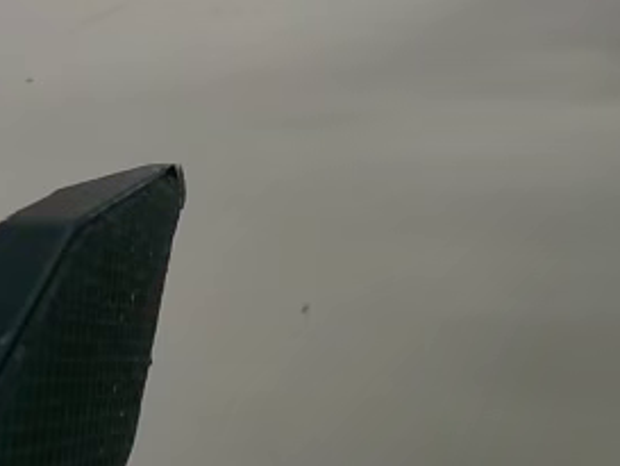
- Which is closer to the camera if you compare the point at [600, 30] and the point at [103, 414]?
- The point at [103, 414].
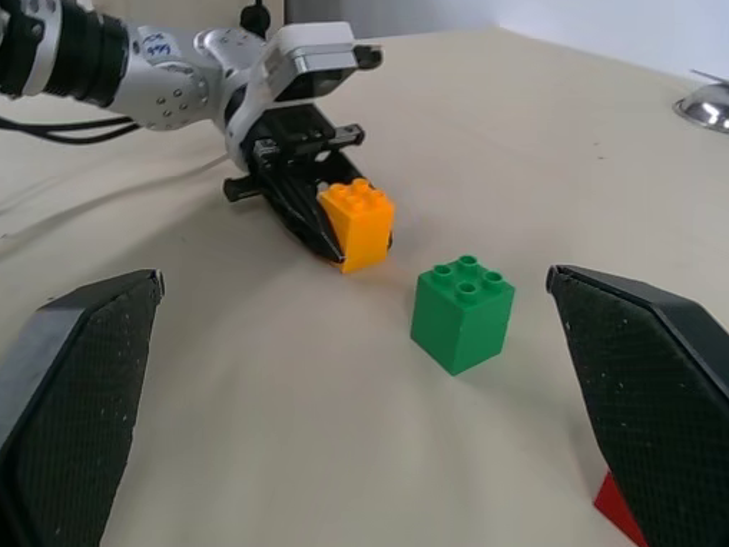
- Which is closer to the camera if you compare the point at [519, 477] and the point at [636, 413]?
- The point at [636, 413].
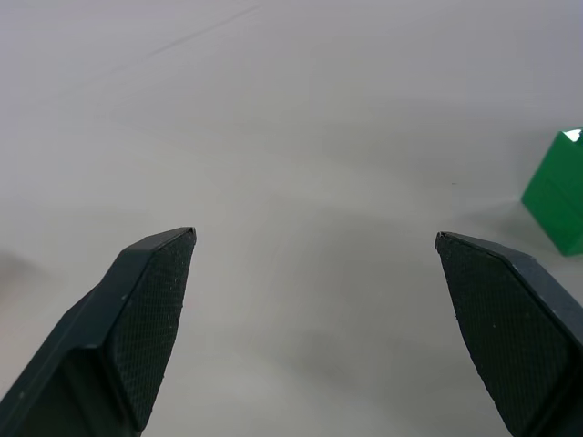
- Which is closer to the camera if you compare the point at [572, 207] and the point at [566, 310]?
- The point at [566, 310].
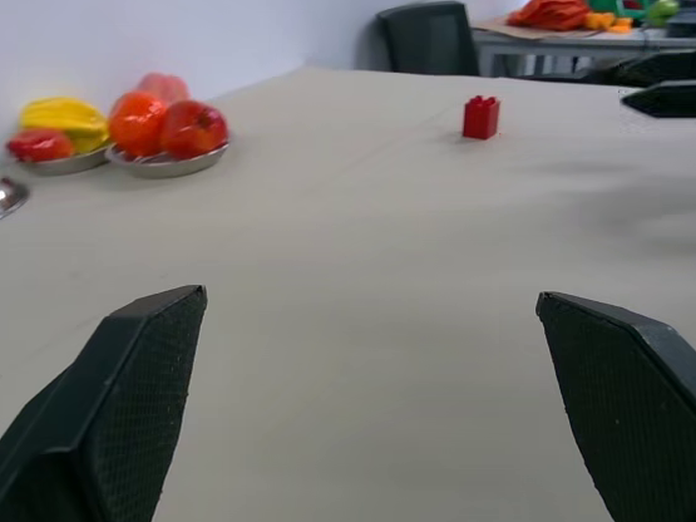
- Which is closer to the camera if you compare the point at [669, 496] and the point at [21, 162]?
- The point at [669, 496].
